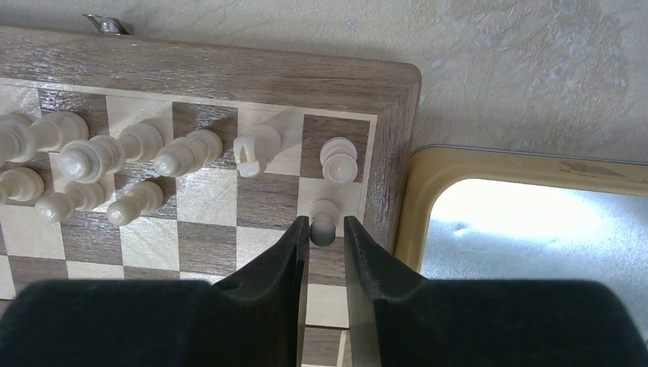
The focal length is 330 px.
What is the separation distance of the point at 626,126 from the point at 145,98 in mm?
249

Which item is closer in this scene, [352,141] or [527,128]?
[352,141]

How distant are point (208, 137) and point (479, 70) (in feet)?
0.46

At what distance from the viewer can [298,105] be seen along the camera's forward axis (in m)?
0.15

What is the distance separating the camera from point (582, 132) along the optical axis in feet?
0.59

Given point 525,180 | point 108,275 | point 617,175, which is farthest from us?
point 108,275

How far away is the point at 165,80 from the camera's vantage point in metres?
0.15

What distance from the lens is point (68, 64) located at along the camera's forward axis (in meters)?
0.15

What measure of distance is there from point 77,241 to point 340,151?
148 mm

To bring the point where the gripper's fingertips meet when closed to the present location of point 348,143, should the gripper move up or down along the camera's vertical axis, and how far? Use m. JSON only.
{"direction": "up", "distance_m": 0.036}

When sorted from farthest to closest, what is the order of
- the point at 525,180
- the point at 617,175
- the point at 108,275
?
the point at 108,275 > the point at 617,175 > the point at 525,180

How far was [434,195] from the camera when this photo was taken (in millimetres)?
135

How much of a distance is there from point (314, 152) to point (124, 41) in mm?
96

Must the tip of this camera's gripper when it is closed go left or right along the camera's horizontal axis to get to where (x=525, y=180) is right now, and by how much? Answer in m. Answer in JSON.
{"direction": "right", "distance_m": 0.079}

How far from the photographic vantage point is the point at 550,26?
165 mm

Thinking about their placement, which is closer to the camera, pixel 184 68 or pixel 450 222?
pixel 184 68

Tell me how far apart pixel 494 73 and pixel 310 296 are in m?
0.15

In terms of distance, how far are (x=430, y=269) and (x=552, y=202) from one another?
8.1 centimetres

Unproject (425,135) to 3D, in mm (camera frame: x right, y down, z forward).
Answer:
(52, -29, 182)

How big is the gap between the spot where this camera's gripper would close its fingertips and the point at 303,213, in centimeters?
2.3

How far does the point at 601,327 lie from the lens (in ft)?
0.10

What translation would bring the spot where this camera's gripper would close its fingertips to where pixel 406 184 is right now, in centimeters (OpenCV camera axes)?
(4.0, -1.7, 1.8)

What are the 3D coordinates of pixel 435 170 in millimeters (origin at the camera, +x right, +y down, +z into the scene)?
(46, -8, 145)

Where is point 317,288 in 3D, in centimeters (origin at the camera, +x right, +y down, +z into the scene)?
(-0.7, 5.5, 18.2)

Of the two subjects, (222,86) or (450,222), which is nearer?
(222,86)

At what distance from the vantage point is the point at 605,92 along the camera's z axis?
6.87 inches

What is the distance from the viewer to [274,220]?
170 mm
